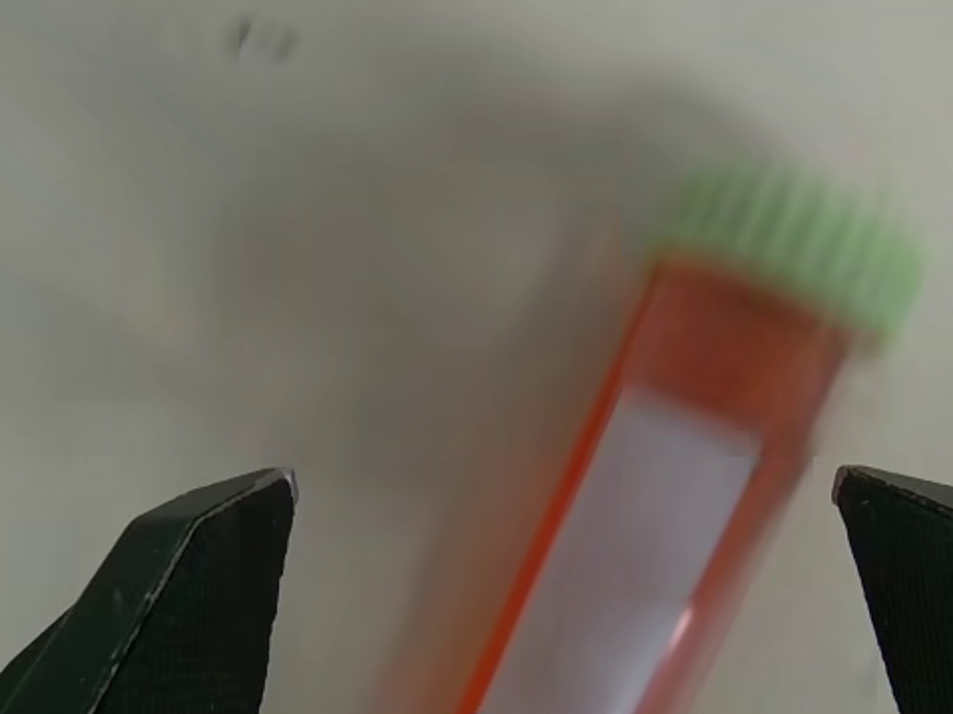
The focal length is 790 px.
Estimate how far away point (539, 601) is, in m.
0.109
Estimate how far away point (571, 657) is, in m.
0.104
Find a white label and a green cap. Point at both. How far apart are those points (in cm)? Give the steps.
White label: pixel (607, 609), depth ~ 10.5 cm
Green cap: pixel (794, 234), depth ~ 10.9 cm
Offset across the image ~ 5.8 cm
Depth offset = 10.9 - 10.5 = 0.4 cm
Total distance = sqrt(offset across the image**2 + depth offset**2) = sqrt(5.8**2 + 0.4**2) = 5.8 cm
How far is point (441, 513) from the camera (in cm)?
12.1
